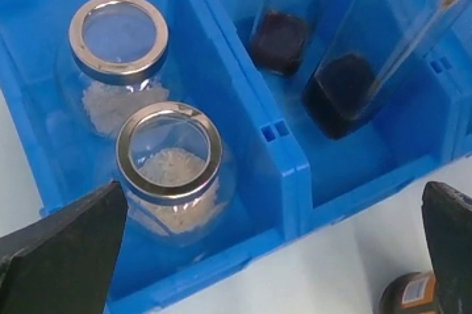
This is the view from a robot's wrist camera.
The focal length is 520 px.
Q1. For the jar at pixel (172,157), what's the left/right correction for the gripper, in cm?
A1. Estimate: 6.6 cm left.

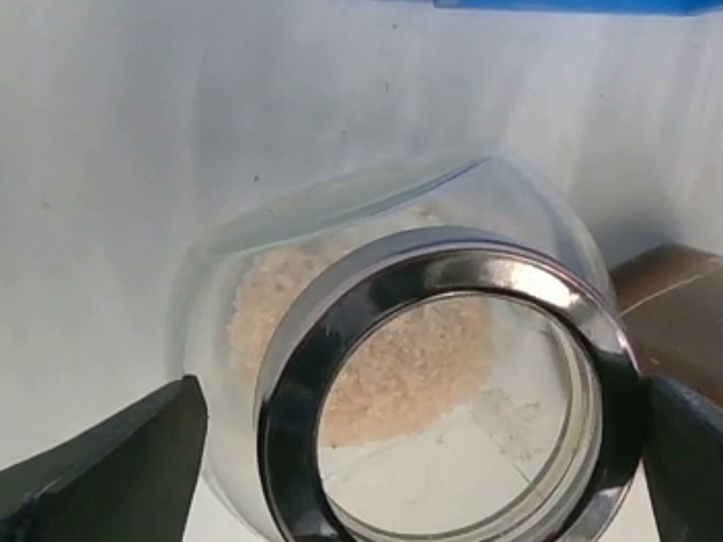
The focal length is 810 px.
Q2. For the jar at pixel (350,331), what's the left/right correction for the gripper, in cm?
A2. Estimate: 1.0 cm left.

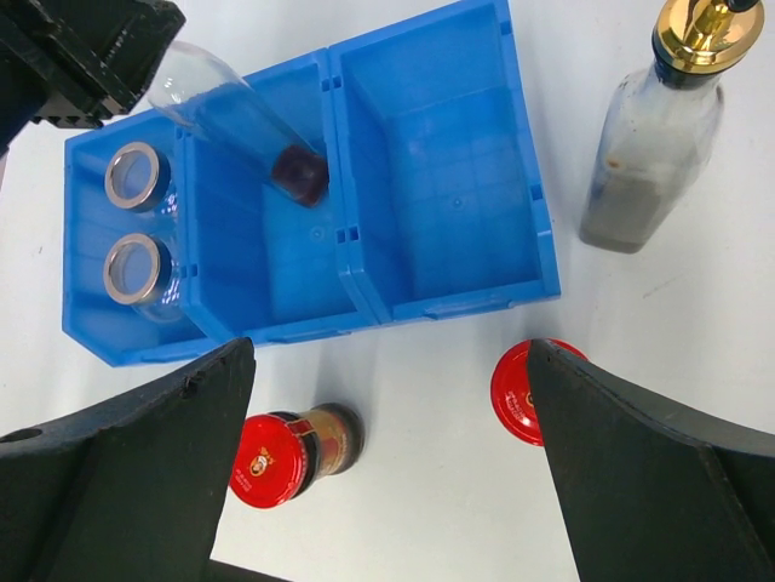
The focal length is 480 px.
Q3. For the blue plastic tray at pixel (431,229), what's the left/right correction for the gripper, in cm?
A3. Estimate: 3.9 cm right.

